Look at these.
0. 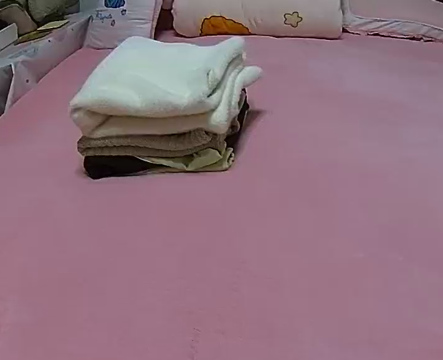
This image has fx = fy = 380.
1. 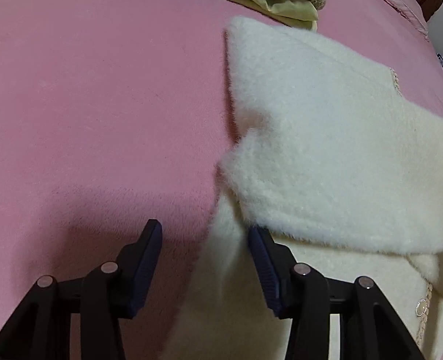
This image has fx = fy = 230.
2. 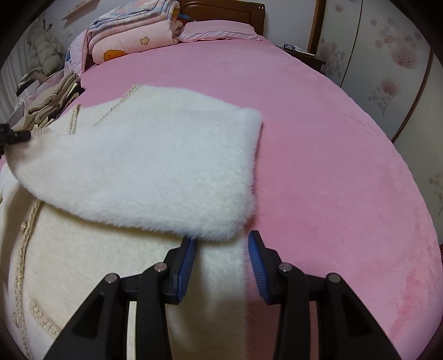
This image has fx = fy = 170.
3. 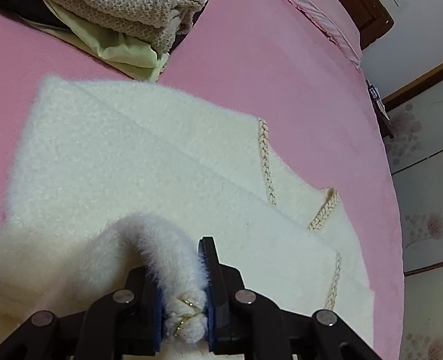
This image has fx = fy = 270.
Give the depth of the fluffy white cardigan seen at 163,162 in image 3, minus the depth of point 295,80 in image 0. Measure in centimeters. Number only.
-69.0

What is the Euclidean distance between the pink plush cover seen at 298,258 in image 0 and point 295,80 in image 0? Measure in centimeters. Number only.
59.4

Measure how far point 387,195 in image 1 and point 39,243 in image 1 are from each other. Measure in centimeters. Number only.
25.7

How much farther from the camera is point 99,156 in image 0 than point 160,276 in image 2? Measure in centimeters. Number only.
56.4

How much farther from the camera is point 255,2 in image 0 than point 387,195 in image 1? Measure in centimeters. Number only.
107.1

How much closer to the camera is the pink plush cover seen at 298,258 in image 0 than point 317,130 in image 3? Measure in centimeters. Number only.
7.2

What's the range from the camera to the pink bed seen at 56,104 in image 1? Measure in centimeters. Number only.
11.5

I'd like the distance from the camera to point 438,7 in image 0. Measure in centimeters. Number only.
138.9

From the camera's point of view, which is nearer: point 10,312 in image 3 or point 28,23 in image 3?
point 10,312 in image 3

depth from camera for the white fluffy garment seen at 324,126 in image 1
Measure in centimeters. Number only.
15.0

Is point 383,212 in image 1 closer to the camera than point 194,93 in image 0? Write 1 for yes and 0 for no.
1

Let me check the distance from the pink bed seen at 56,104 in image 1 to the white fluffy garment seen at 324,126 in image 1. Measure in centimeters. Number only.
19.0

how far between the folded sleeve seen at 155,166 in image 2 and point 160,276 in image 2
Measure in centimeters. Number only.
9.5

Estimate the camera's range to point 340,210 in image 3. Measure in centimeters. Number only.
40.5

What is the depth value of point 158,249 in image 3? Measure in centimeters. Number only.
9.5

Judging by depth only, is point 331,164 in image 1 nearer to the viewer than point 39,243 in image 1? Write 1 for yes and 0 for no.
0

